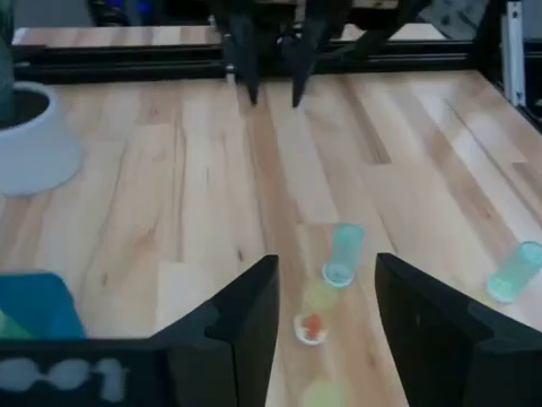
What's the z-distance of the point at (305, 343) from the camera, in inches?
Approximately 11.1 in.
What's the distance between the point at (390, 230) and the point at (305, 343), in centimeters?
Approximately 14.7 cm.
